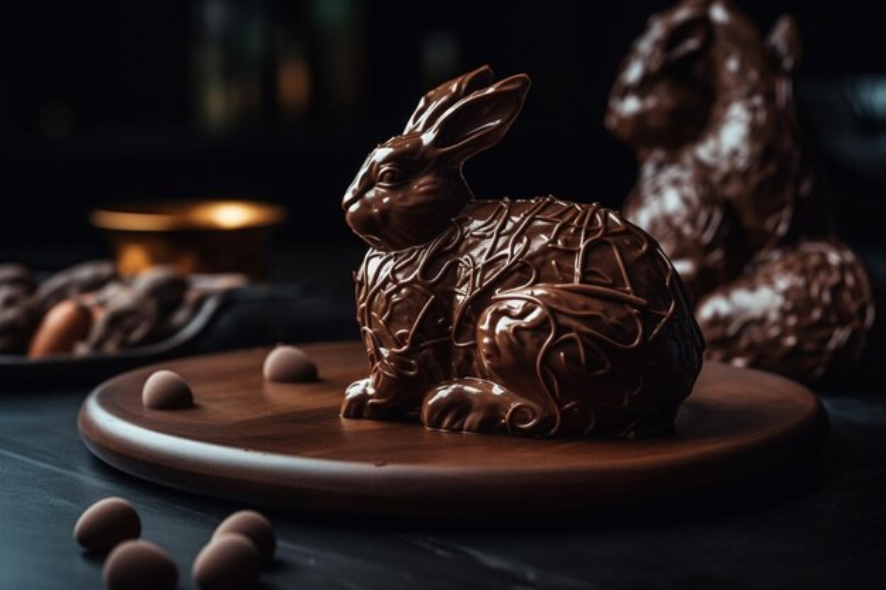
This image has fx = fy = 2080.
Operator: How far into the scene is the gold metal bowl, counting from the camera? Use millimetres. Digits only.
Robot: 1358
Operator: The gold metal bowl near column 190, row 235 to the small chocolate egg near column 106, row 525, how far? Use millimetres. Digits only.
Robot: 622
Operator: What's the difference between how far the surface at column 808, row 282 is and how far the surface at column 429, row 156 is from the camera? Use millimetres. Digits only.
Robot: 187
